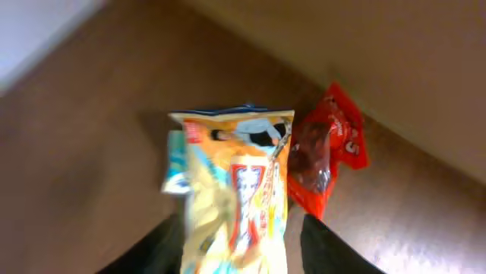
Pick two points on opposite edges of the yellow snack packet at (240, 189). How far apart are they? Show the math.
True span ≈ 10.0 cm
Edges: (187, 189), (286, 189)
Span in the image = 286 - 187 = 99 px
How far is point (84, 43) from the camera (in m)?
0.35
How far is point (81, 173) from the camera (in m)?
0.30
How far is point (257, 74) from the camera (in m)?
0.35
